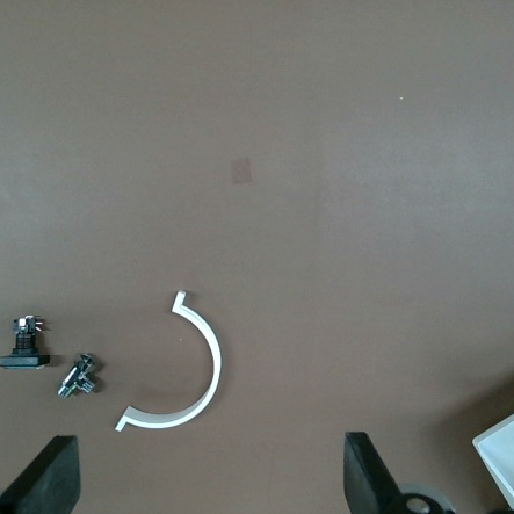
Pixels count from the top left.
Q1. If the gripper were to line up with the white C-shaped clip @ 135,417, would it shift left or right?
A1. It's left for the white C-shaped clip @ 135,417.

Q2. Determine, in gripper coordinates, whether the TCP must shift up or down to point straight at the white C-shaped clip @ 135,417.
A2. Move down.

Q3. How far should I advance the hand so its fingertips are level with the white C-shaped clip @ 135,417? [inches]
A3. About 15.5 inches along the axis.

